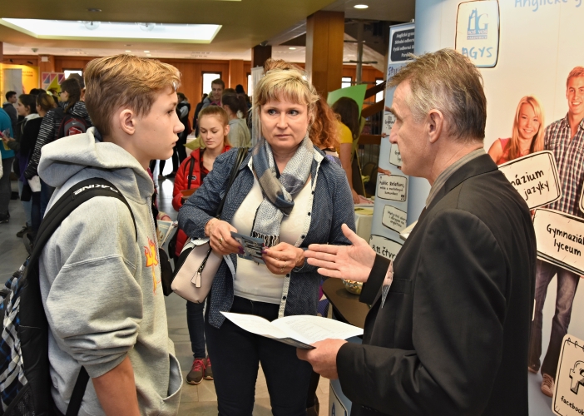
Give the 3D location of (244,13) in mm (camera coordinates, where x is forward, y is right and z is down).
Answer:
(9336, -845, -3432)

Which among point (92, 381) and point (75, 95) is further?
point (75, 95)

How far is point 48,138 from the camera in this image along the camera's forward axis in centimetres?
506

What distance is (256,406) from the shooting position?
9.98ft

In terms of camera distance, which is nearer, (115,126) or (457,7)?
(115,126)

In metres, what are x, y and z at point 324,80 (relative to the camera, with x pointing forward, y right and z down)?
(8.05, 0.50, -1.95)

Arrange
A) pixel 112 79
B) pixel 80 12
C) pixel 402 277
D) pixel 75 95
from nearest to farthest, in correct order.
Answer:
1. pixel 402 277
2. pixel 112 79
3. pixel 75 95
4. pixel 80 12

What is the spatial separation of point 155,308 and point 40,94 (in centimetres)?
599

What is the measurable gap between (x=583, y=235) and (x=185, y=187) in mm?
2354

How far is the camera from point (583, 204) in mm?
1833

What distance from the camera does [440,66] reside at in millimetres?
1154

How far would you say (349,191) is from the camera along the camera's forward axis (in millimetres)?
2029

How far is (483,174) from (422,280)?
0.91 feet

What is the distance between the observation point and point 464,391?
0.97 meters

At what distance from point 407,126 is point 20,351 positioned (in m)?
1.01

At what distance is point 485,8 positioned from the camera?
2270 mm

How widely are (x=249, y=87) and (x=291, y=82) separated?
73.5ft

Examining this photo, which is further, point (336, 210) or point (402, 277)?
point (336, 210)

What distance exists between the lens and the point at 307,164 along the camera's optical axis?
1983 millimetres

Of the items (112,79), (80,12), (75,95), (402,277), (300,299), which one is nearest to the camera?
(402,277)

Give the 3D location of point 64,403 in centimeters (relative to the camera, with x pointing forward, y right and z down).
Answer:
(123, -53, 45)

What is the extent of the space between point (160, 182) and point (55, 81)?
2.72m

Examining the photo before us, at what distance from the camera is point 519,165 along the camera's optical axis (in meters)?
2.13
